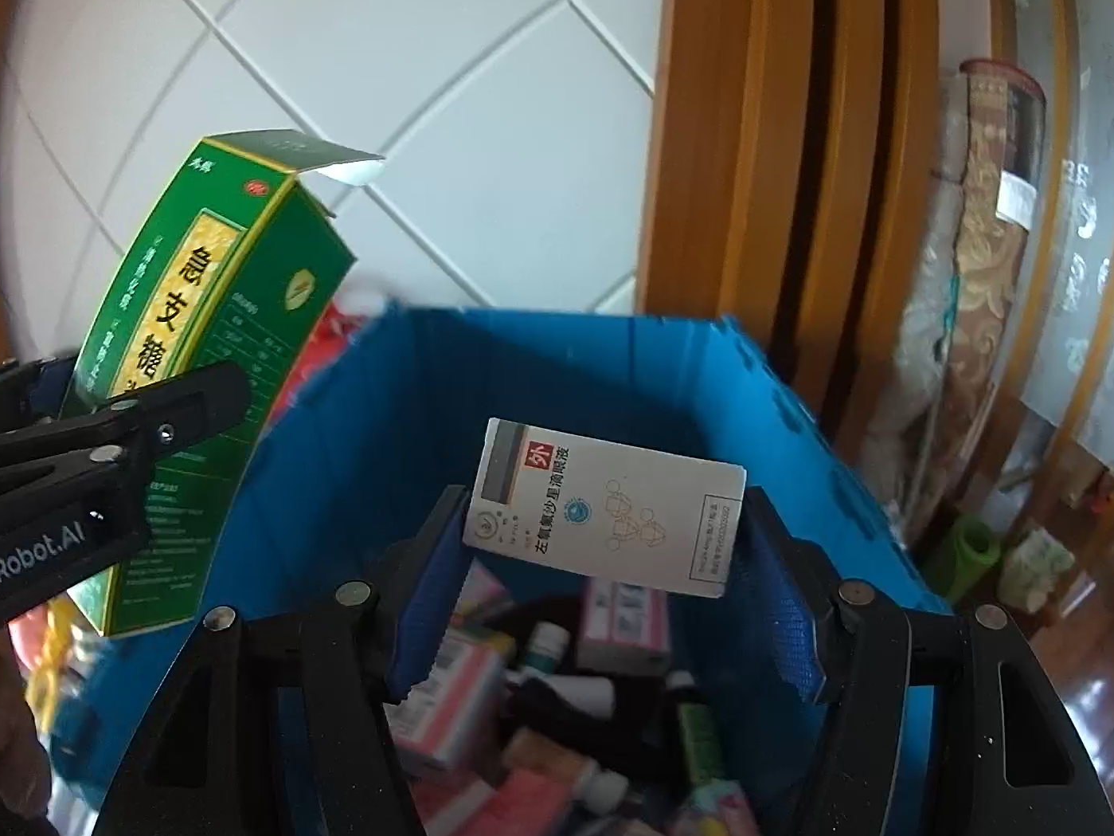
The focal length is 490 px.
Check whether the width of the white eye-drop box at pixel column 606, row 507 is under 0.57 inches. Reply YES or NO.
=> NO
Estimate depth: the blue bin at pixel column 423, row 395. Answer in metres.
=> Roughly 0.562 metres
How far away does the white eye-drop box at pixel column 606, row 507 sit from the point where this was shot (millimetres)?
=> Roughly 104 millimetres
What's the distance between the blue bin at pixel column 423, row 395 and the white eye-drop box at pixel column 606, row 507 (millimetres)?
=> Roughly 510 millimetres
